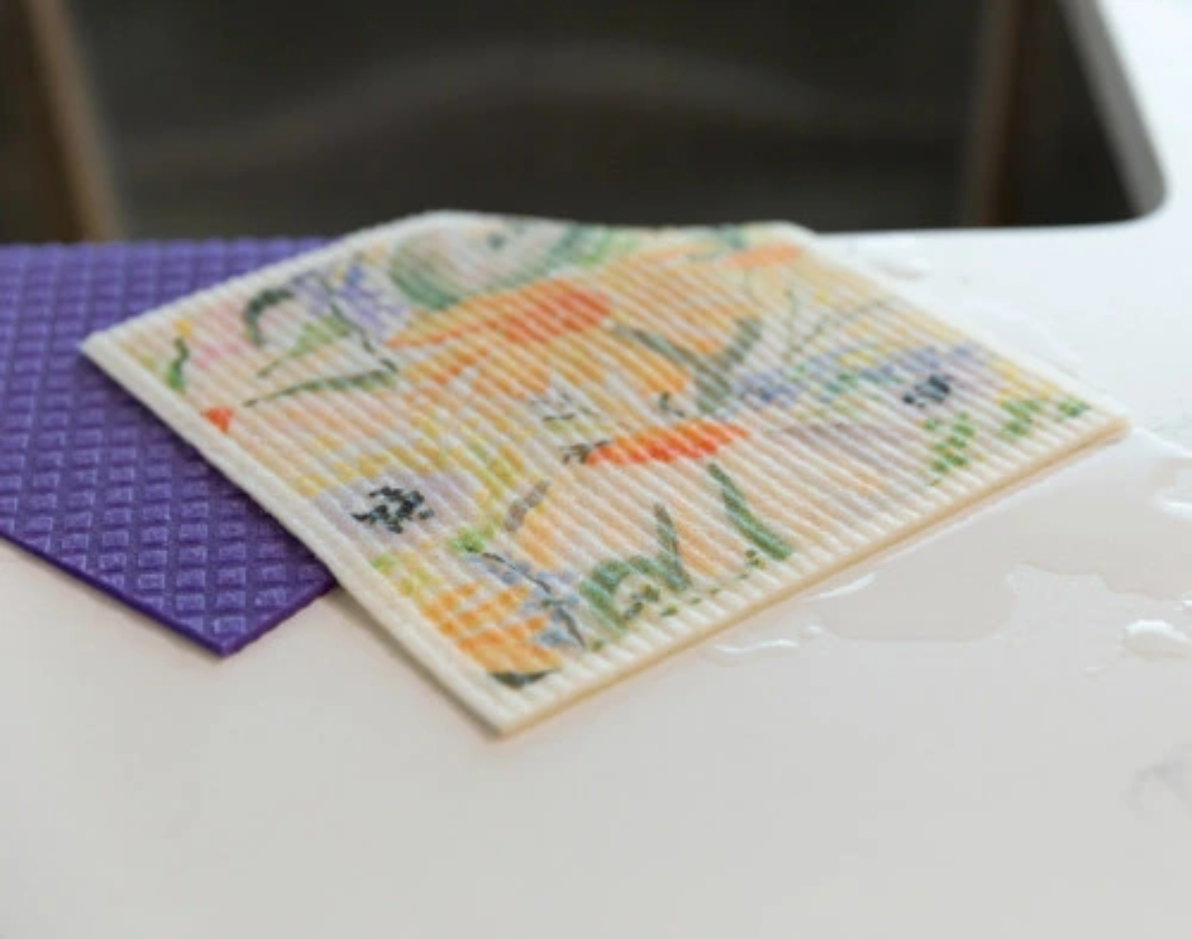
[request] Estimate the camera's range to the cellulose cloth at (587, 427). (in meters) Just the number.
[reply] 0.649
